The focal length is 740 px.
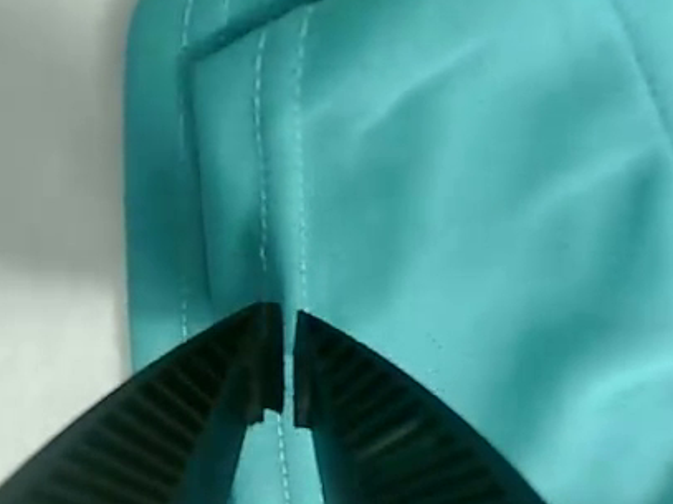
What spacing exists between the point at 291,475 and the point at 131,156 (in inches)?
2.57

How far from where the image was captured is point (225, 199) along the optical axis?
0.121 metres

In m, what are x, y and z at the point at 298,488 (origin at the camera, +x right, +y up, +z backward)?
(-0.007, -0.044, -0.141)

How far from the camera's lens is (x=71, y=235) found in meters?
0.122

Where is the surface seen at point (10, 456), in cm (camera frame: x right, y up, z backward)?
(-5.9, -3.7, -13.6)

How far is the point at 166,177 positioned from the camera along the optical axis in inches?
4.71

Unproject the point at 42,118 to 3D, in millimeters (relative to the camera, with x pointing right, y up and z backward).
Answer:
(-46, 21, -115)

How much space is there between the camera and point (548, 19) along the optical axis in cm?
12.4

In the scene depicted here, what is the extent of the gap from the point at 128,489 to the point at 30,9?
7.0 centimetres

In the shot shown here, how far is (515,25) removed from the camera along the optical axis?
12.3cm

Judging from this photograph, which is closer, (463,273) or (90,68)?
(90,68)

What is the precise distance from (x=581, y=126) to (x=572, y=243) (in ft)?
0.073

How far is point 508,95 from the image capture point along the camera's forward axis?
0.128 meters

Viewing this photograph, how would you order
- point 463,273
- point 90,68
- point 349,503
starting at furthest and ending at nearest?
point 463,273 → point 90,68 → point 349,503

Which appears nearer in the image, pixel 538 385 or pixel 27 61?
pixel 27 61

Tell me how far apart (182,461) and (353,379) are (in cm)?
2.8

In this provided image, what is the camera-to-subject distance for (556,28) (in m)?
0.125

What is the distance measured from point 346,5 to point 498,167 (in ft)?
0.130

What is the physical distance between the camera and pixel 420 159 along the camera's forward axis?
127 millimetres

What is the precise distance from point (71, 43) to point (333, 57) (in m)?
0.040

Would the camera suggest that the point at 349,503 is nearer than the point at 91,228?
Yes

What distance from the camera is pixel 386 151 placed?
126 mm

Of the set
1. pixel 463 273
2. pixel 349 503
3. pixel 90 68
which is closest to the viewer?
pixel 349 503
